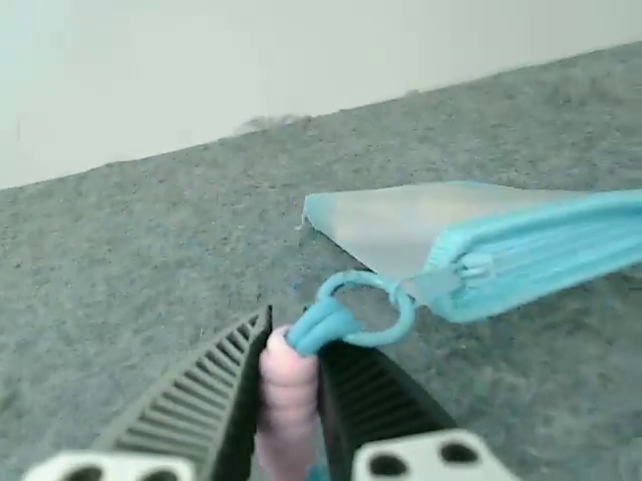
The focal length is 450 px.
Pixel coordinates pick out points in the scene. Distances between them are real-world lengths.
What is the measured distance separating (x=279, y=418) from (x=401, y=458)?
0.144 ft

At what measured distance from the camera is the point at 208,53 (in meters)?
0.348

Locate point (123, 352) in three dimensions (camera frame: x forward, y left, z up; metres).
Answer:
(0.250, 0.108, -0.060)

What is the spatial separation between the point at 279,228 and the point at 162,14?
178 millimetres

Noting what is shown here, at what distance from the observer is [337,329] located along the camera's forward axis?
0.108 metres

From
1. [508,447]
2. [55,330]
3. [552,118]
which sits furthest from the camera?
[552,118]

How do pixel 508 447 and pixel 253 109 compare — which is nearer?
pixel 508 447

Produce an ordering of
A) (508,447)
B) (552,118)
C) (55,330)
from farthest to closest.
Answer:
(552,118) > (55,330) > (508,447)

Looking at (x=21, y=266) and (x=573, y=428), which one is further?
(x=21, y=266)

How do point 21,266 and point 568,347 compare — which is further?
point 21,266

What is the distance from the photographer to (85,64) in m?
0.340

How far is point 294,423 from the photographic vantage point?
10.9cm

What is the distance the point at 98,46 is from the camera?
333 millimetres

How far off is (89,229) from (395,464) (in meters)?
0.320

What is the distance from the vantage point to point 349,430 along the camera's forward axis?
8.3 cm

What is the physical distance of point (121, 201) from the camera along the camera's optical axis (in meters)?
0.351

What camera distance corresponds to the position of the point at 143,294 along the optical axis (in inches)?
10.98

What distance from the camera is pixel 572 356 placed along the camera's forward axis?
21.2cm

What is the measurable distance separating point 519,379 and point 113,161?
348 mm

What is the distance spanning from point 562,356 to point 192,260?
21.6cm

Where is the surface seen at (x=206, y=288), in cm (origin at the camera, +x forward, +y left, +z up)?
(27.4, 6.9, -2.8)

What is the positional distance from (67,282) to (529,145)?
1.083 feet

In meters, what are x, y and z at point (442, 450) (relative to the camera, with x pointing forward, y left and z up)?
(0.074, -0.020, -0.034)
